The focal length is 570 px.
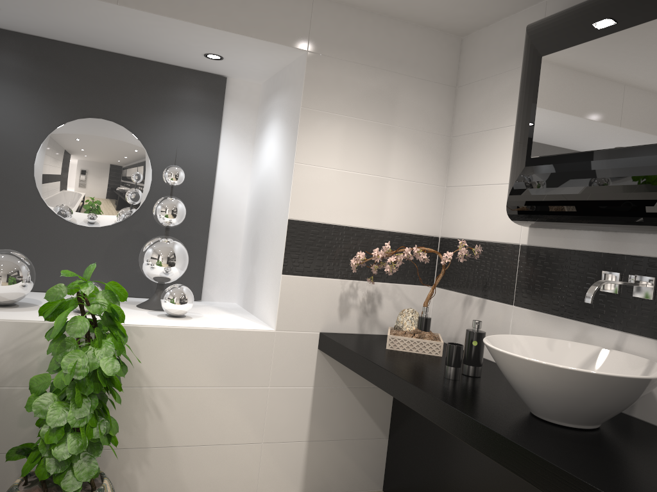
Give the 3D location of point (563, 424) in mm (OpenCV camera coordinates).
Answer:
(722, 608, 1752)

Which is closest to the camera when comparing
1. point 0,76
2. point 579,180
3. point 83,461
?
point 579,180

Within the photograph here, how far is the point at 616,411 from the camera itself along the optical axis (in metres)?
1.70

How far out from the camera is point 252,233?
341cm

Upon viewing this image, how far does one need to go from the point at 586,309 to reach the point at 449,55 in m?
1.62

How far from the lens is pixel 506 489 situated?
87.8 inches

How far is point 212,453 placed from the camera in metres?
2.72

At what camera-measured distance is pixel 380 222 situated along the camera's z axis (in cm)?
302

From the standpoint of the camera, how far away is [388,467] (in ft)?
10.0

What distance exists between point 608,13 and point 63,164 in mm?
2720

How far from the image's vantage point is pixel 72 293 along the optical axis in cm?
238

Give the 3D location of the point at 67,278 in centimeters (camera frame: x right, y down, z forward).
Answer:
(-147, 29, 320)

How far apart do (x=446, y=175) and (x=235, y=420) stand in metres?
1.70

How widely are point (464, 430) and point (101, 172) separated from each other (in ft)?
7.91

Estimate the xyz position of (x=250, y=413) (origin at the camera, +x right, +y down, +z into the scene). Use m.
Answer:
(-0.38, 0.91, 2.78)

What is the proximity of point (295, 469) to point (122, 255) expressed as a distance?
154cm

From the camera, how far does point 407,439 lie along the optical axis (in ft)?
9.55

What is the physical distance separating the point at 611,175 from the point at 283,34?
166cm

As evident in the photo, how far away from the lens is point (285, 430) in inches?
112

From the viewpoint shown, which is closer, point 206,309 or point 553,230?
point 553,230

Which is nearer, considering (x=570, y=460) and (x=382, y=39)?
(x=570, y=460)

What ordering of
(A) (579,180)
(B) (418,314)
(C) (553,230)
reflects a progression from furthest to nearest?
(B) (418,314), (C) (553,230), (A) (579,180)

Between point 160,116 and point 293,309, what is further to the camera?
point 160,116
